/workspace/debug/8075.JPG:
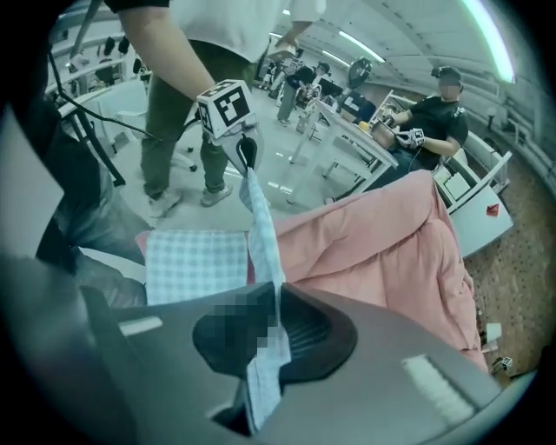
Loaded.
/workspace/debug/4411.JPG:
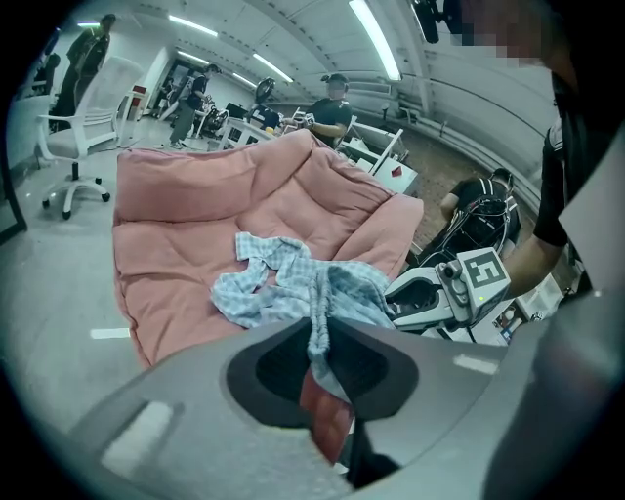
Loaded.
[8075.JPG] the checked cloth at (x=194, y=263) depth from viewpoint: 0.20 meters
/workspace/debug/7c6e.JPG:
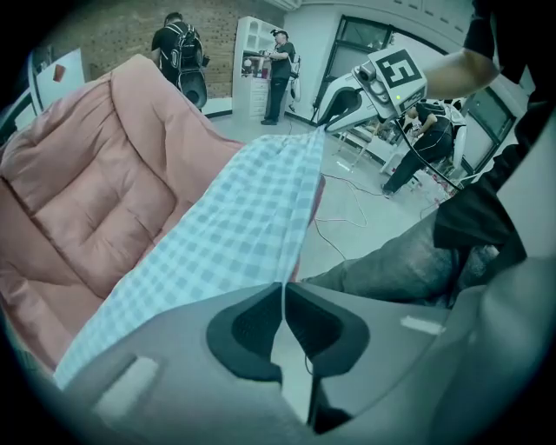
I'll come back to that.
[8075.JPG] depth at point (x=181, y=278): 0.18 meters
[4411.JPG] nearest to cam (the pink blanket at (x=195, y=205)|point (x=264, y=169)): the pink blanket at (x=195, y=205)
